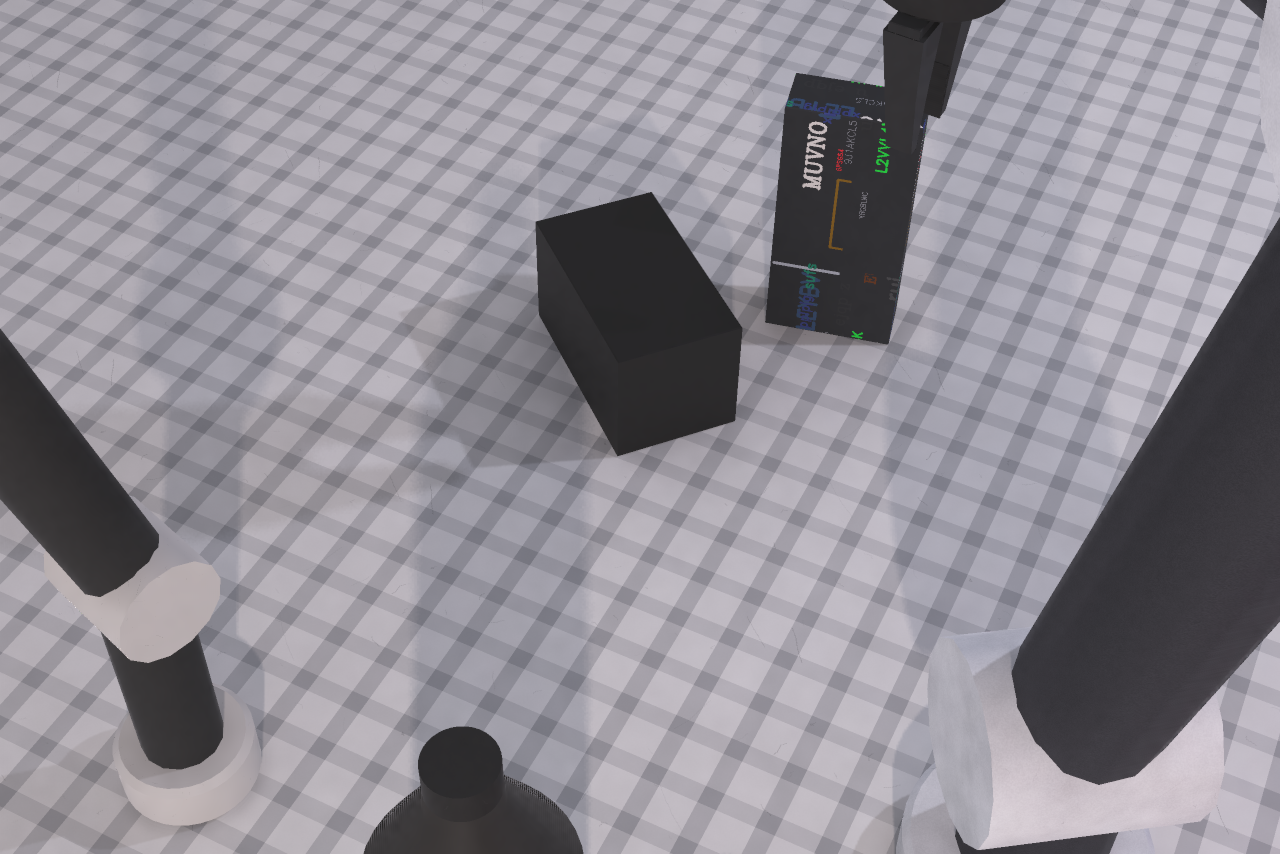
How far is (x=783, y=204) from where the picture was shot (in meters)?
1.150

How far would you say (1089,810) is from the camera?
2.602 ft

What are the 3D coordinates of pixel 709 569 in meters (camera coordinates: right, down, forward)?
(0.043, 0.089, 1.076)

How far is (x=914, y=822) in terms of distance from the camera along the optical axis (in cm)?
91.5

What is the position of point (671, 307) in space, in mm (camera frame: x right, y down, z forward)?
(20, -77, 1111)

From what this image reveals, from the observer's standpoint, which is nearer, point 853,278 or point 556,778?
point 556,778

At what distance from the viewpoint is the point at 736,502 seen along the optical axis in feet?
3.655

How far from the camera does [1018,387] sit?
1.190m

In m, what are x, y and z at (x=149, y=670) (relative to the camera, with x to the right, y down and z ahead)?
(-0.245, 0.122, 0.865)

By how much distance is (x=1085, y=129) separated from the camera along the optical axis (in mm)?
1393

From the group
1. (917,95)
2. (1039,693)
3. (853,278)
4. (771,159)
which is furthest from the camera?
(771,159)

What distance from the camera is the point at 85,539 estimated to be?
776mm

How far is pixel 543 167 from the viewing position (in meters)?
1.349

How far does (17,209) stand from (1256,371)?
1.028 meters

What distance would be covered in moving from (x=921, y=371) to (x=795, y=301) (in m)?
0.100

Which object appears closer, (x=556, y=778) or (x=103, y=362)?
(x=556, y=778)

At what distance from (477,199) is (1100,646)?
0.750 metres

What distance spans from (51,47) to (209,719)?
75.6 centimetres

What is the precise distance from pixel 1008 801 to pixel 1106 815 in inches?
2.04

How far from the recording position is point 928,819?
3.008 ft

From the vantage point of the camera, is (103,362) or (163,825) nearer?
(163,825)

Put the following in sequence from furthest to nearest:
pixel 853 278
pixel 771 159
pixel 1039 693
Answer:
pixel 771 159 > pixel 853 278 > pixel 1039 693

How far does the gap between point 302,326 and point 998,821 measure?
641mm
